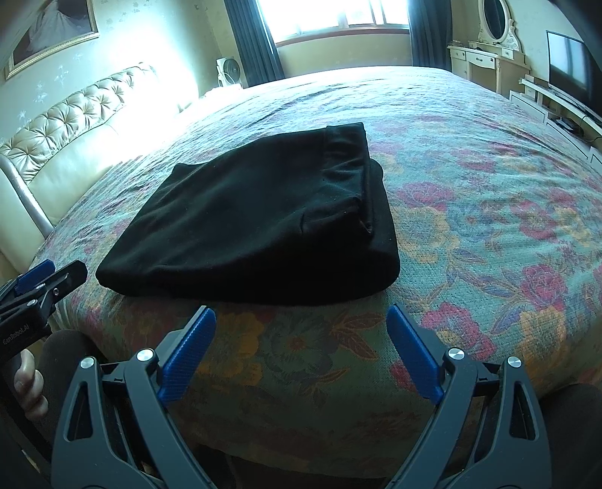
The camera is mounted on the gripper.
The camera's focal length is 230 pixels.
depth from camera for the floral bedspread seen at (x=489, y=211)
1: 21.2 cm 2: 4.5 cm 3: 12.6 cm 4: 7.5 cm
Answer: 1
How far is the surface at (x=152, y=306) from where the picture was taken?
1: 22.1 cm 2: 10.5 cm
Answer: 1
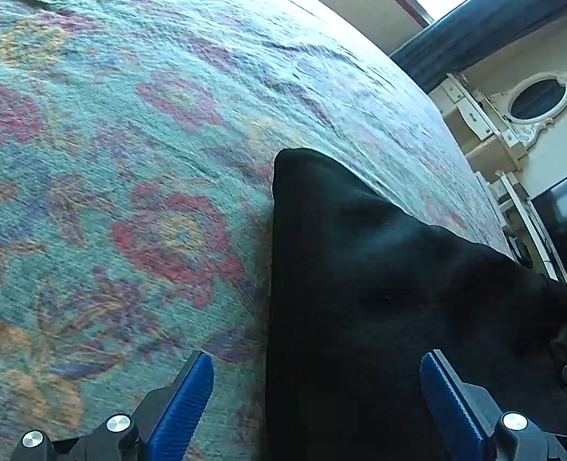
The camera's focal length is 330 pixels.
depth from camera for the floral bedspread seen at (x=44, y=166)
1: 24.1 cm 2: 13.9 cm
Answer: 2
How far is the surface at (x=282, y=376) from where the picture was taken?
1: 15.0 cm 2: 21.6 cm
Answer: 1
